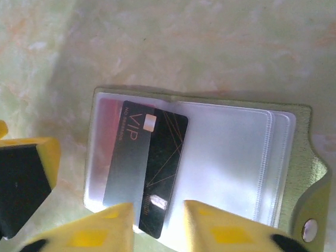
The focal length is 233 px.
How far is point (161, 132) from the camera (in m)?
0.157
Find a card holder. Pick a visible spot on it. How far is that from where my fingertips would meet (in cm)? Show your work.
Where the fingertips would meet: pixel (158, 212), depth: about 9.3 cm
Card holder: pixel (224, 158), depth: about 13.7 cm
Forward = object depth - fingertip depth = 13.7 - 9.3 = 4.4 cm
Right of the fingertips: about 4.0 cm
Down from the fingertips: about -1.5 cm
Straight-line distance = sqrt(forward^2 + right^2 + down^2) = sqrt(4.4^2 + 4.0^2 + (-1.5)^2) = 6.1 cm
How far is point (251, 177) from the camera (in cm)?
13.1
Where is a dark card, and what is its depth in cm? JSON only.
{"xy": [149, 169], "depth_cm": 16.0}
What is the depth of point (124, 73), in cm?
18.8
